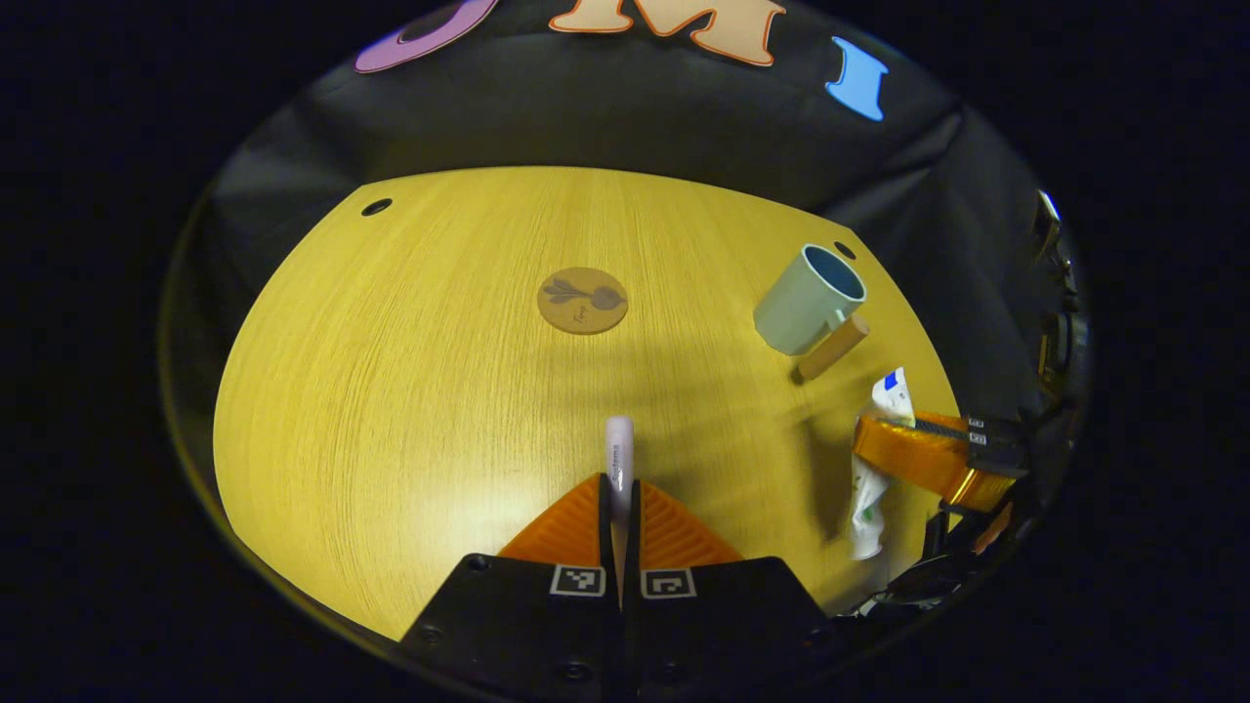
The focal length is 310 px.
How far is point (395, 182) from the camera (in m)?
0.36
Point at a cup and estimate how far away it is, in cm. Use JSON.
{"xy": [817, 291], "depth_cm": 21.8}
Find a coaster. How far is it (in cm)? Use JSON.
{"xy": [583, 304], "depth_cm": 28.3}
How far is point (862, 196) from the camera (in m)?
0.46
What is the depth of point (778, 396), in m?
0.27
